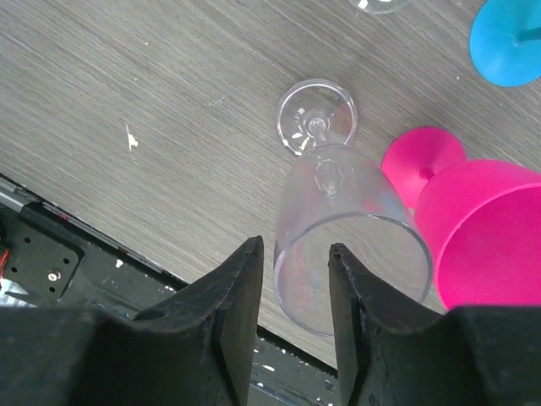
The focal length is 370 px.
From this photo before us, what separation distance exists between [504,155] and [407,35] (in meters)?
0.134

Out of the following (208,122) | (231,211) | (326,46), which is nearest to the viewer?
(326,46)

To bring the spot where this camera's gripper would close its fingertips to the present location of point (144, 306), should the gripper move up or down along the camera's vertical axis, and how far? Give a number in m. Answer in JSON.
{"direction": "down", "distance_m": 0.092}

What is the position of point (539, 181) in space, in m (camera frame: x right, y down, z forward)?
(0.117, -0.009, 0.149)

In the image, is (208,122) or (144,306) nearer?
(208,122)

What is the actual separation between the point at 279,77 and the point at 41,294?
12.81 inches

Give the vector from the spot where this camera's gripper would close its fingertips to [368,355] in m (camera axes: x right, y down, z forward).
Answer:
(0.008, 0.010, -0.086)

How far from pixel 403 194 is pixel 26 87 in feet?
1.113

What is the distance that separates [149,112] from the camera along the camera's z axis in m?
0.322

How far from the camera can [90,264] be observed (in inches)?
15.04

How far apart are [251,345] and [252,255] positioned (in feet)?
0.099

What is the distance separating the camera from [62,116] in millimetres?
332

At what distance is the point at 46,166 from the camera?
0.351m

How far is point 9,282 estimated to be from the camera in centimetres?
39.5

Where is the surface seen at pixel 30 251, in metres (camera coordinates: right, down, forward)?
(-0.233, 0.047, 0.375)

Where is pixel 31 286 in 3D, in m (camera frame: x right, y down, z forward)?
(-0.242, 0.085, 0.391)

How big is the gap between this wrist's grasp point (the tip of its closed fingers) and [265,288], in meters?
0.235

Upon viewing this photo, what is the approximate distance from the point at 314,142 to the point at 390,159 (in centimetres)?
6.8

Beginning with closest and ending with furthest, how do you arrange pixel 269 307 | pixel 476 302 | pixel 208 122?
pixel 476 302
pixel 208 122
pixel 269 307

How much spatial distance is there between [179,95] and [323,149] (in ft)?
0.424

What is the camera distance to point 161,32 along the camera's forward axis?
298 mm

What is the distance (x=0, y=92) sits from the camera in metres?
0.331

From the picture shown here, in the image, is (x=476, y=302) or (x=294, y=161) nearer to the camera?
(x=476, y=302)

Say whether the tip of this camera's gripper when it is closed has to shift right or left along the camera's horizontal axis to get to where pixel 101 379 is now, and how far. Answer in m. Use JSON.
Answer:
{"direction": "left", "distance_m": 0.027}

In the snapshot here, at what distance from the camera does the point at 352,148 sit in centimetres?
31.0

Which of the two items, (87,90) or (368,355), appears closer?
(368,355)

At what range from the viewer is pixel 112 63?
12.26 inches
